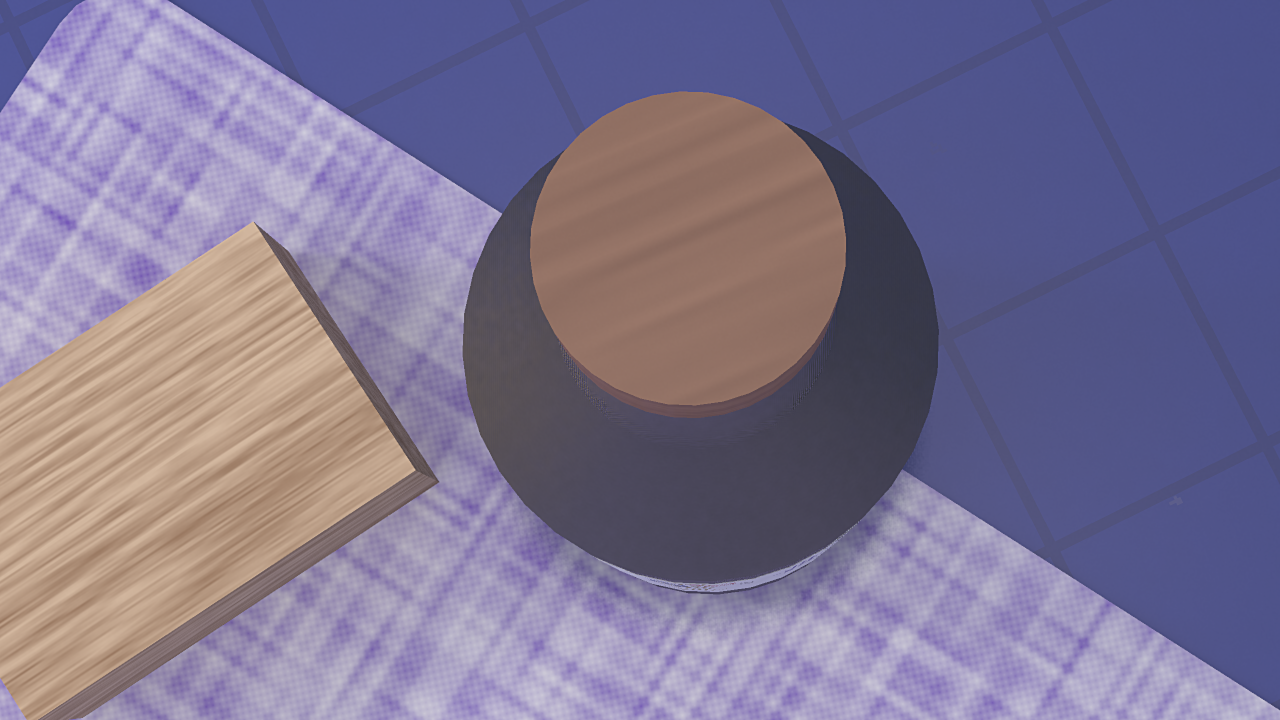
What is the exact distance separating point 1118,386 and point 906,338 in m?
0.159

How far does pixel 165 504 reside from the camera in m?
0.476

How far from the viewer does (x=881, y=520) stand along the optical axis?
51.0 centimetres

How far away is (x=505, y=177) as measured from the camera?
51.9 centimetres

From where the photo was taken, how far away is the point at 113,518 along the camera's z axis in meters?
0.476

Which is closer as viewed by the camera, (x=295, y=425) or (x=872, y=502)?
(x=872, y=502)

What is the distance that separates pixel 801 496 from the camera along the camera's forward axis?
14.00 inches

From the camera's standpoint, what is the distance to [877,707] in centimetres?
50.7

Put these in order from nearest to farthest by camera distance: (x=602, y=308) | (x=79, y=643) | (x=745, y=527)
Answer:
1. (x=602, y=308)
2. (x=745, y=527)
3. (x=79, y=643)

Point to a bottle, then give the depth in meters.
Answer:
(700, 343), 0.282 meters

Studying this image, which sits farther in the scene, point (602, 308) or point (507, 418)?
point (507, 418)

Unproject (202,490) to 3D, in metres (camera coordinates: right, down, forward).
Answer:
(-0.070, 0.021, 0.476)

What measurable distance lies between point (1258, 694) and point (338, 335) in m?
0.167

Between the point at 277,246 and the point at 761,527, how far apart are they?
0.162 meters

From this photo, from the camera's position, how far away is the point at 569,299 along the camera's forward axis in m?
0.283

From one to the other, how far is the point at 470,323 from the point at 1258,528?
0.189 meters

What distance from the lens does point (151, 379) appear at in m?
0.478

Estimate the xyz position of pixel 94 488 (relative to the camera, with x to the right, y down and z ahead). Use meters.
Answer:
(-0.087, 0.021, 0.476)
